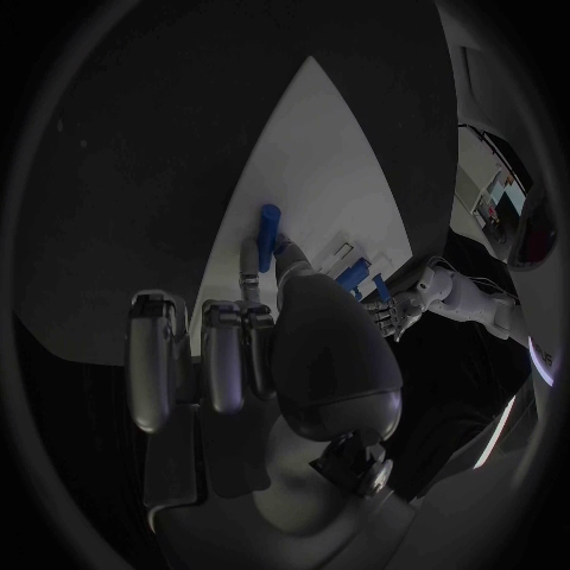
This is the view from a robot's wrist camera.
Query: What's the camera's distance to the spot at pixel [356, 146]? Roughly is fine.
Result: It's 94 millimeters away.
Query: what depth is the spot at pixel [369, 257] at
Roughly is fine.
Result: It's roughly 219 millimeters from the lens.
Query: What is the depth value of the spot at pixel [248, 145]? Roughly is fine.
Result: I'd estimate 79 millimeters.
Query: Would you say the spot at pixel [317, 263] or the spot at pixel [206, 196] is farther from the camera?
Result: The spot at pixel [317, 263] is deeper.
Query: Work out how far the small blue peg seen at [268, 221] is from the camera's viewpoint. Roughly is fine.
Result: 108 millimeters.
Query: how far the small blue peg seen at [268, 221] from the spot at pixel [238, 213]
Roughly is fine.
Result: approx 23 millimeters
Query: Estimate the distance between the camera and the spot at pixel [238, 213]. Roughly is fine.
Result: The depth is 108 millimeters.
Query: Could you estimate how far the spot at pixel [168, 195] is from the camera? Roughly is fine.
Result: Its depth is about 81 millimeters.
